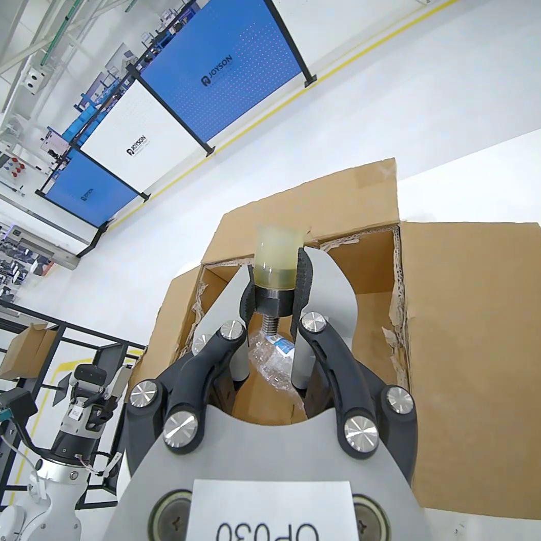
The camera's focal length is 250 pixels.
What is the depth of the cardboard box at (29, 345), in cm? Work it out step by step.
True span ~ 23.3 cm
Edges: (16, 377), (39, 324)
Span in pixels = sqrt((39 - 16)**2 + (377 - 324)**2) = 58 px
Distance = focal length * true span / span in pixels = 250 * 23.3 / 58 = 100.4 cm
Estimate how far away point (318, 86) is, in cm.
237.3
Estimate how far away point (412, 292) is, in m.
0.207
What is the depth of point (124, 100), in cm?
259.7
